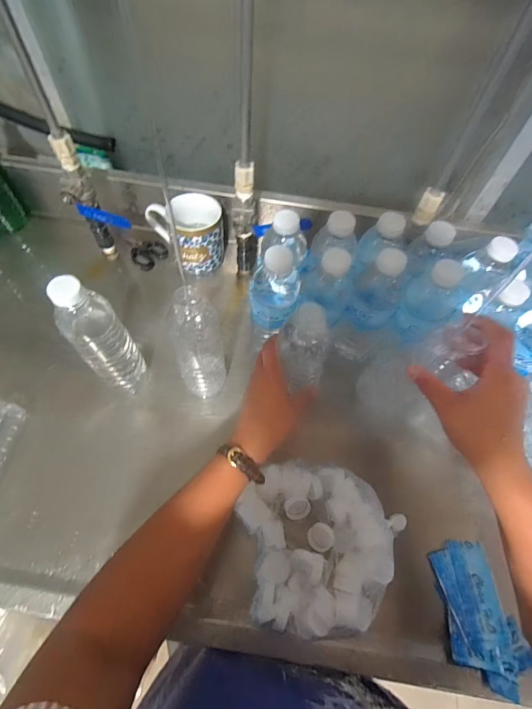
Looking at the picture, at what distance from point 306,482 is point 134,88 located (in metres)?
0.653

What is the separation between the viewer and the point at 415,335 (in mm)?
467

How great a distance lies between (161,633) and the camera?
12.12 inches

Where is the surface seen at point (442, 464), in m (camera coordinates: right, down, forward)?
(0.238, 0.149, 0.492)

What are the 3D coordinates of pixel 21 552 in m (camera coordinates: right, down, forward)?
(-0.291, 0.236, 0.433)

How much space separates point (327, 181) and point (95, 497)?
2.030ft

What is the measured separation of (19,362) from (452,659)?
854 millimetres

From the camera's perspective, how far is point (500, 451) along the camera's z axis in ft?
1.013

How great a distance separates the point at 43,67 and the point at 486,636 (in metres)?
0.956

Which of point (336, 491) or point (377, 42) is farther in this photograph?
point (377, 42)

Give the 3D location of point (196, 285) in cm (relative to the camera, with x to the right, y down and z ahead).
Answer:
(-12.5, -12.3, 65.1)

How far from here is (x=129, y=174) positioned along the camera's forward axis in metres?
0.634

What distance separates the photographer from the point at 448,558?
0.446 meters

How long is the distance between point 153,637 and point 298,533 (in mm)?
206

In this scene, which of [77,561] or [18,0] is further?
[18,0]

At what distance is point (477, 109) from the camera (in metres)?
0.529

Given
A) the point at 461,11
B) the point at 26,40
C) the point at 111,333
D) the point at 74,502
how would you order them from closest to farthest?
the point at 111,333, the point at 74,502, the point at 26,40, the point at 461,11

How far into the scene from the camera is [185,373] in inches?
19.47

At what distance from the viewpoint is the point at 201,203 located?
23.90 inches

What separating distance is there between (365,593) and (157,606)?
0.237 meters

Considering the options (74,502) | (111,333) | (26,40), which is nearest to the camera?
(111,333)

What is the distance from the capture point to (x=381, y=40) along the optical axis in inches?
25.68

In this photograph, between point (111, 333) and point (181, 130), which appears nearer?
point (111, 333)
